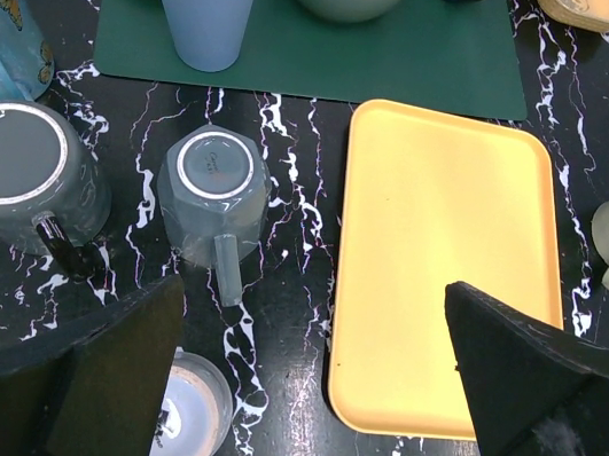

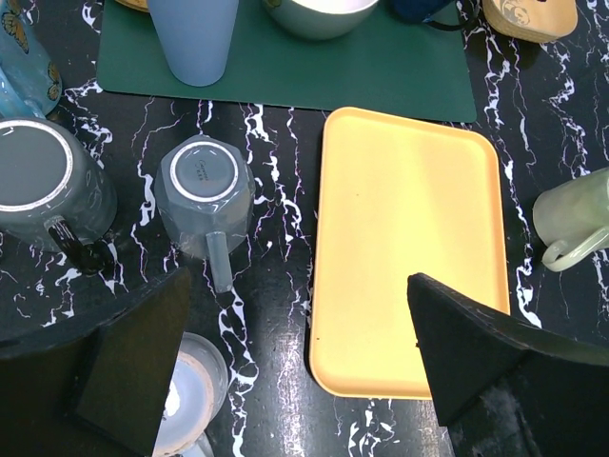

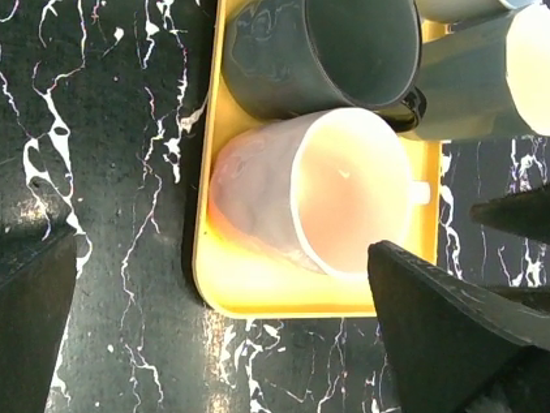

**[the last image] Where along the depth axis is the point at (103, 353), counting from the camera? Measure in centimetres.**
27.4 cm

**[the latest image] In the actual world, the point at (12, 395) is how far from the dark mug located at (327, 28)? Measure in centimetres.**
29.5 cm

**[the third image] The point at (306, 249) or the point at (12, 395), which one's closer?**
The point at (12, 395)

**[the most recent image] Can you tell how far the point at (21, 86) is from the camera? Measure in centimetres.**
24.5 cm

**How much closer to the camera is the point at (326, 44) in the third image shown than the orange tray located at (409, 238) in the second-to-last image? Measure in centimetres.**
6.5 cm

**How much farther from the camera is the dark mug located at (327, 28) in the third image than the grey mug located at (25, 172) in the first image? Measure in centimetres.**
5.0 cm

